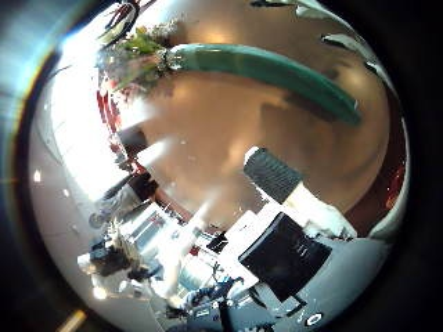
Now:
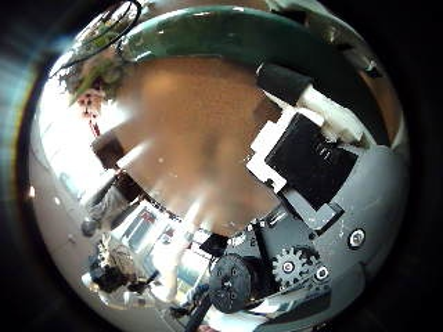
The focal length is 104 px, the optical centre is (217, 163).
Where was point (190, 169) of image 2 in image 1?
[206, 151]
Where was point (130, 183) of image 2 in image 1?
[145, 183]
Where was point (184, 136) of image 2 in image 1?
[204, 123]
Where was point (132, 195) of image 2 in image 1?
[144, 195]
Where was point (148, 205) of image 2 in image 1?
[159, 209]
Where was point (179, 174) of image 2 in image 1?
[196, 159]
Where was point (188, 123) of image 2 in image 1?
[208, 114]
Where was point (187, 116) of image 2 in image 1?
[207, 109]
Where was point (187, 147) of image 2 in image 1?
[205, 132]
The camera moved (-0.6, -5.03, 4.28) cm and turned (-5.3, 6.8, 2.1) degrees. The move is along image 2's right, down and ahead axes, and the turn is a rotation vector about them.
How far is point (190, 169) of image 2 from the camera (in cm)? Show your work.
In image 1: (206, 151)
Lens distortion: small
Corrected for the turn = (206, 151) rotated by (5.3, -6.8, -2.1) degrees = (192, 141)
Shift in y = 141 − 169 = -28 px
Pixels from centre = 141 − 163 = -22 px
Depth = (focal length × move down − pixels from centre × move ahead) ÷ shift = (104 × (-5.03) − (-22) × 4.28) ÷ (-28) = (-523.12 − (-94.16)) ÷ (-28) = -428.96 ÷ (-28) = 15.3 cm
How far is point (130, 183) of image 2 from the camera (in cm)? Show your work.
In image 1: (145, 183)
Lens distortion: too large to triangulate
Estimated depth ≈ 121.9 cm
